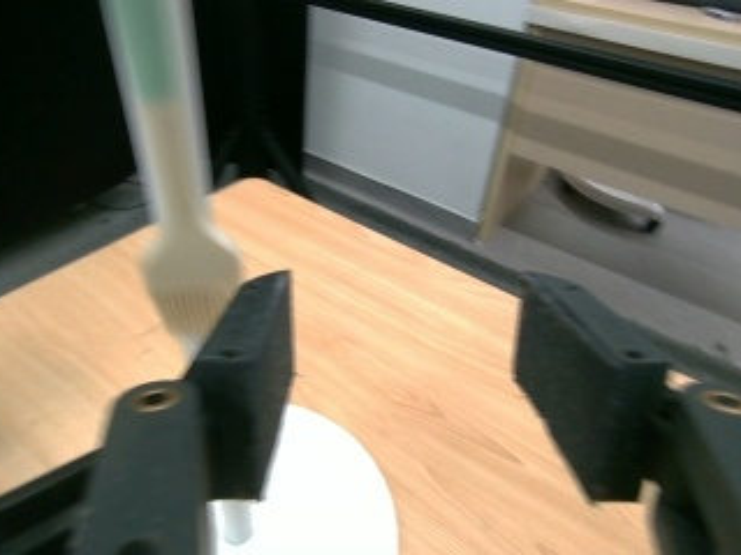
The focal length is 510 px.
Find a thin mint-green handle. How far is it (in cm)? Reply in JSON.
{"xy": [153, 70], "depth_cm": 12.9}
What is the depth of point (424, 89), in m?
1.502
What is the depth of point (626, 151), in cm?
127.5
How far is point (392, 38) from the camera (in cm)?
148.3
